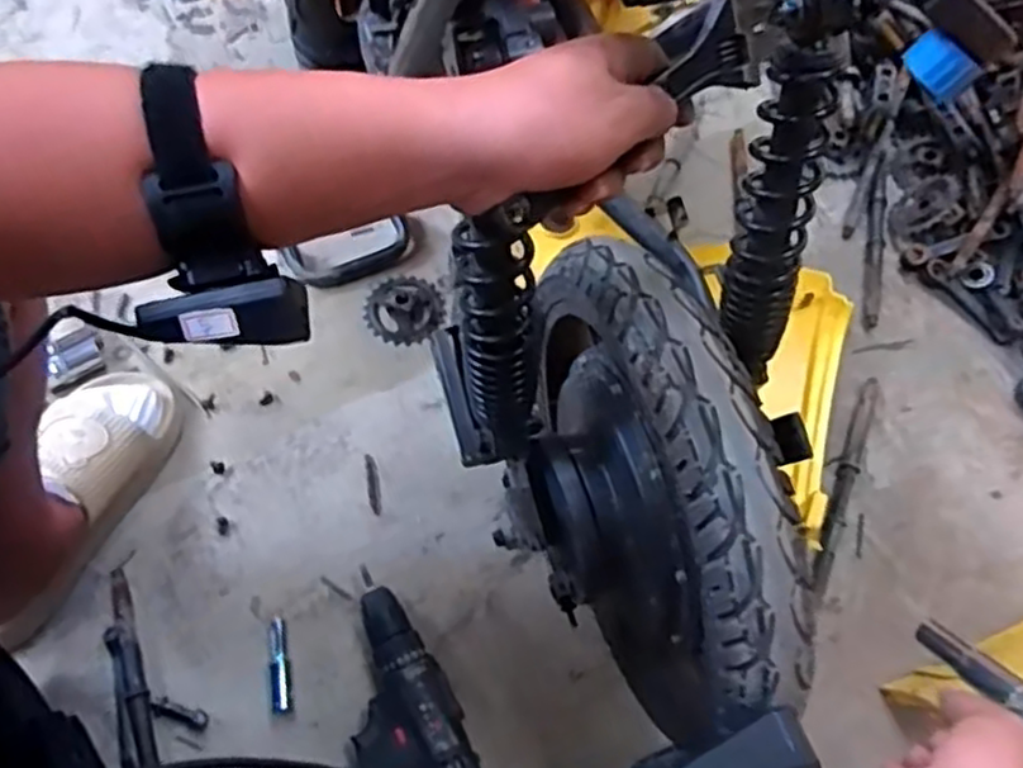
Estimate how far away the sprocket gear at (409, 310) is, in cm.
94.3
